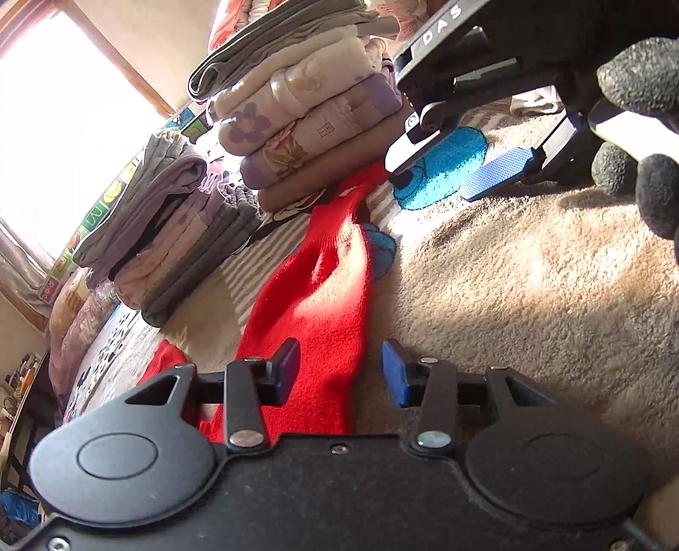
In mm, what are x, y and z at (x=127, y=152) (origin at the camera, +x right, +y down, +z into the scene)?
(-1142, -648, 1319)

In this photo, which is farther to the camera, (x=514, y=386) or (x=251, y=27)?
(x=251, y=27)

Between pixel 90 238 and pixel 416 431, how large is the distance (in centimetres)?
48.2

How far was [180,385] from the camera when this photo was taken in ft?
0.255

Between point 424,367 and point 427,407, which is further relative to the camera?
point 424,367

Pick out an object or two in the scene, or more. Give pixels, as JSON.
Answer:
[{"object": "red garment", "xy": [322, 296]}, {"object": "beige fleece blanket", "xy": [531, 288]}]

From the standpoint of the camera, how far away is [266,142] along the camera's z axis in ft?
1.066

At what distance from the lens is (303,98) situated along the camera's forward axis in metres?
0.283

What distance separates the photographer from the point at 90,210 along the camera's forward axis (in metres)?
1.258

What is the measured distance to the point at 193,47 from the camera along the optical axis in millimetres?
1274

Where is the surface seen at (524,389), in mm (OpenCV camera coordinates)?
(53, 34, 77)

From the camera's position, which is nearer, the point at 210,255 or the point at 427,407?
the point at 427,407

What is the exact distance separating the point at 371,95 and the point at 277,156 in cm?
12.4

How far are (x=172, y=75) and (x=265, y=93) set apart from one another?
157.8 centimetres

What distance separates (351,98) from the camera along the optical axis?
0.898 feet

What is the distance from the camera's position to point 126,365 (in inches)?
15.12

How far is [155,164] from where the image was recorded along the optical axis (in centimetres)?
34.3
